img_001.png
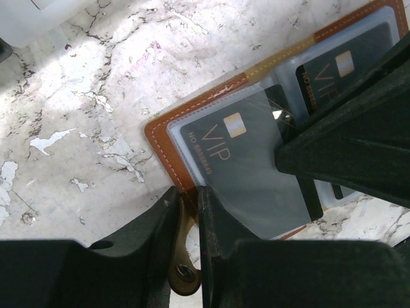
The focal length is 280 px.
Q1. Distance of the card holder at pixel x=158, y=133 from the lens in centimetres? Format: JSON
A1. {"value_cm": 14.0}

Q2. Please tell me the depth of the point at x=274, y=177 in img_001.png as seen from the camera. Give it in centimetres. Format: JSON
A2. {"value_cm": 15.5}

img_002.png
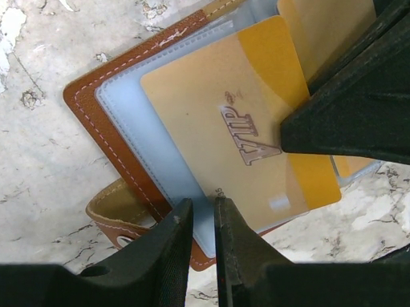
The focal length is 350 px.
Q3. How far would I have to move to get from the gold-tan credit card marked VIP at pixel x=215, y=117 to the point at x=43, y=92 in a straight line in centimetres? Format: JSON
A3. {"value_cm": 6.2}

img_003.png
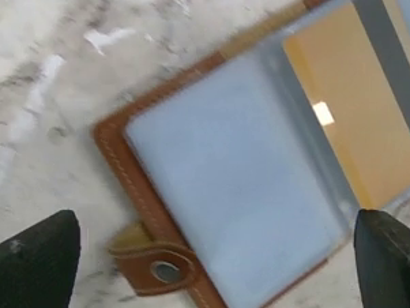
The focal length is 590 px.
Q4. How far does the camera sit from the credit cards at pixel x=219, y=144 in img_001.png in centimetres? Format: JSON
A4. {"value_cm": 14.5}

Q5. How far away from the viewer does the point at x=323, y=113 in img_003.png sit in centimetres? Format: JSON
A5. {"value_cm": 23.8}

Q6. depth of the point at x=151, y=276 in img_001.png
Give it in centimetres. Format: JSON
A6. {"value_cm": 6.3}

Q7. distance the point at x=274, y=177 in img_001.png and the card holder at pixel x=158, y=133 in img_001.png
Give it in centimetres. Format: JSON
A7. {"value_cm": 6.9}

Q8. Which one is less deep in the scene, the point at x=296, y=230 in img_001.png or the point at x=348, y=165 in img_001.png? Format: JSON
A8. {"value": "point at x=348, y=165 in img_001.png"}

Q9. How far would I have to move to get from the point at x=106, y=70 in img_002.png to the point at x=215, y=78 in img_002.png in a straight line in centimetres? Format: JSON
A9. {"value_cm": 3.8}

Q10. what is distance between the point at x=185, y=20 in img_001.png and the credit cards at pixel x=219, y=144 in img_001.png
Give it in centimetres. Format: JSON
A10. {"value_cm": 6.3}

